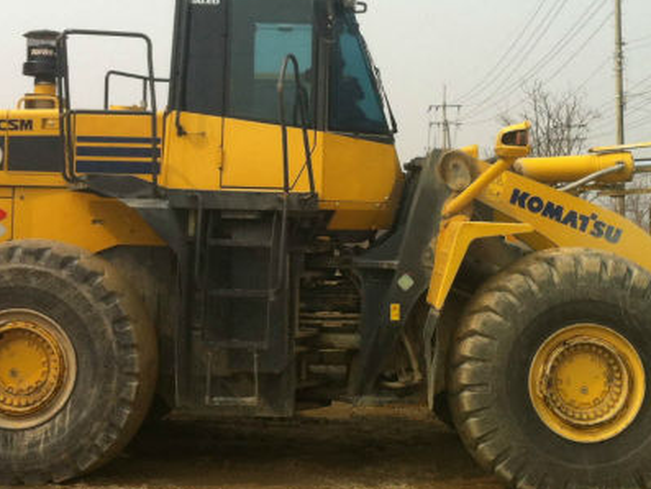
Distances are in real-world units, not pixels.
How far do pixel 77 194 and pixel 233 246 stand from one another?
1.25 meters

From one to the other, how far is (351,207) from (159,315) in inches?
58.6

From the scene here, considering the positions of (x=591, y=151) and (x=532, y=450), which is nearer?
(x=532, y=450)

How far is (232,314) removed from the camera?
7288mm

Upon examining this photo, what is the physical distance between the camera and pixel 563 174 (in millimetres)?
7807

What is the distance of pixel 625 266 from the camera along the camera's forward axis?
6880mm

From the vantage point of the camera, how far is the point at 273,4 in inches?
290

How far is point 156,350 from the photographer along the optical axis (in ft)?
24.1

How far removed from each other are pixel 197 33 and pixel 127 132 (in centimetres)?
81

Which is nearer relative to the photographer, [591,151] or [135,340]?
[135,340]

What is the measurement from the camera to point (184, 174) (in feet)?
24.0

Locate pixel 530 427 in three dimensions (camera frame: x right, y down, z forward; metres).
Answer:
(1.25, 1.11, 6.77)

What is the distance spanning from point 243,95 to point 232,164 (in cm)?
47

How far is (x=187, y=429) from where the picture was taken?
920 cm

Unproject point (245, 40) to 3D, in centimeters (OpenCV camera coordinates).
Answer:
(-54, -136, 735)

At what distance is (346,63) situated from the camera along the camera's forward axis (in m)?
7.48

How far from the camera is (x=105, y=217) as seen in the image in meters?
7.72

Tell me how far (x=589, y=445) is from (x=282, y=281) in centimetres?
217

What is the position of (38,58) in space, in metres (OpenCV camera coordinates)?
(-2.07, -1.35, 8.02)

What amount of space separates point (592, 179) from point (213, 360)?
115 inches
